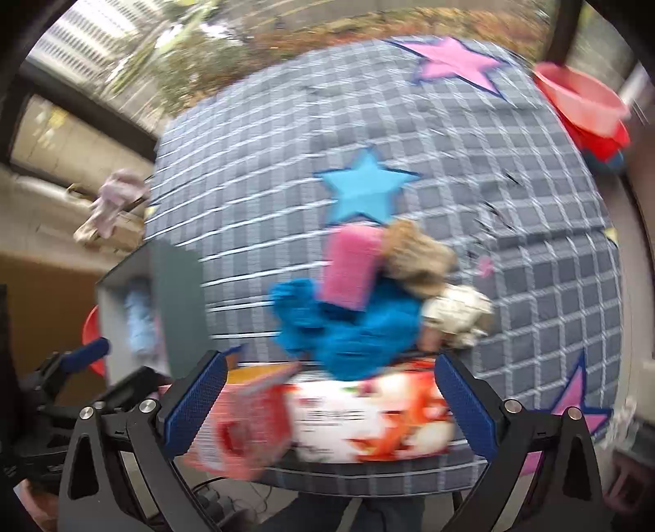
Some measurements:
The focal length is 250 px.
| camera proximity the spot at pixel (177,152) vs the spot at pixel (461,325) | The spot at pixel (461,325) |
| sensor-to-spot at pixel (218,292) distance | 33 centimetres |
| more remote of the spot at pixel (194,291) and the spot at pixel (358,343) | The spot at pixel (194,291) |
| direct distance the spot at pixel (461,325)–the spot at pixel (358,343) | 9 centimetres |
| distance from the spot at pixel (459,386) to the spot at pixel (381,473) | 24 centimetres |
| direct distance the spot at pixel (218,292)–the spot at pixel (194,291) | 4 centimetres |
